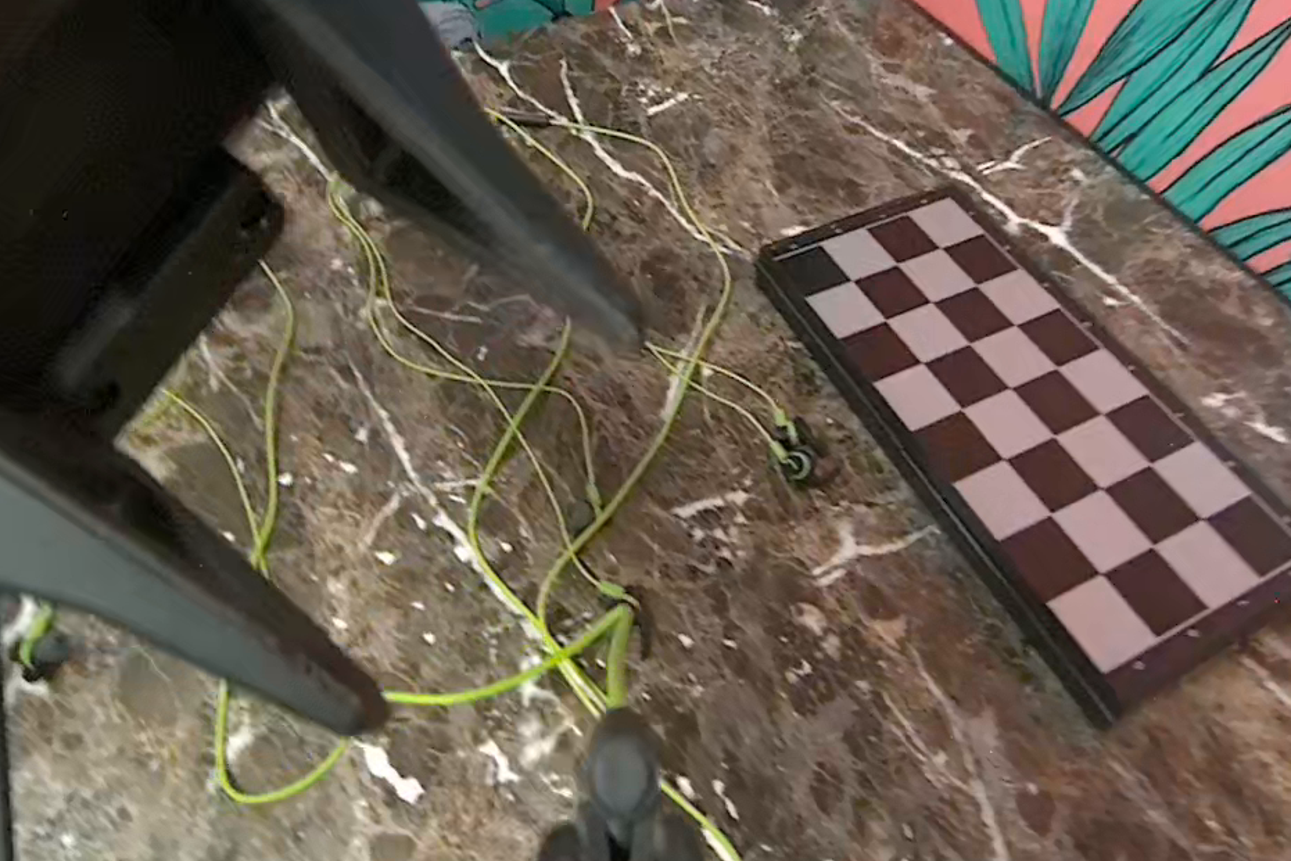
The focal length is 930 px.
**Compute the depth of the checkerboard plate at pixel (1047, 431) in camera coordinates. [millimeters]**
463 mm

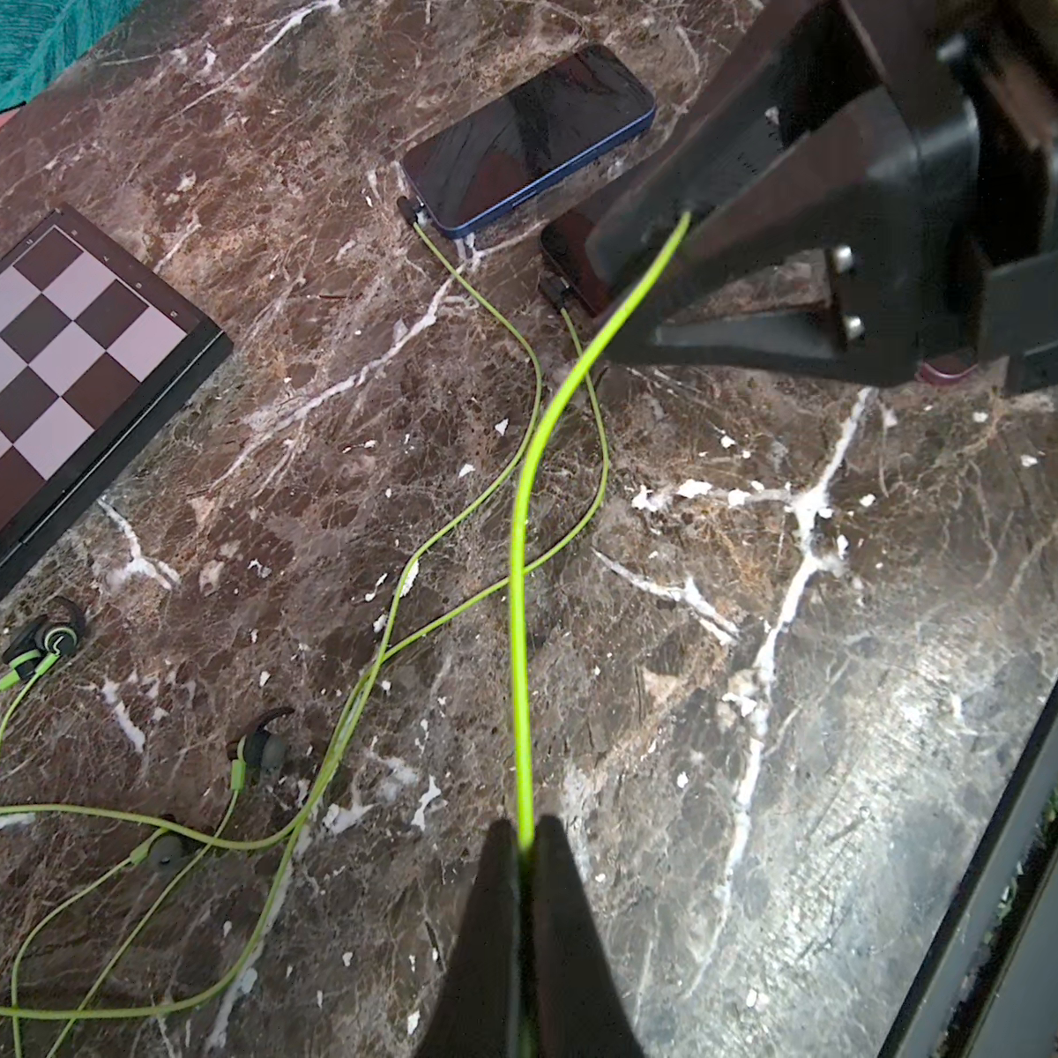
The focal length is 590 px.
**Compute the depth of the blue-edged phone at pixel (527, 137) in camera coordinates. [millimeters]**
357 mm

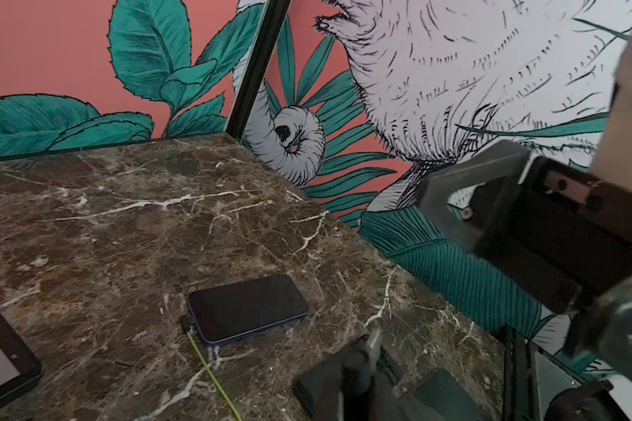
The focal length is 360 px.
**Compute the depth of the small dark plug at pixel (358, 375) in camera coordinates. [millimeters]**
84 mm

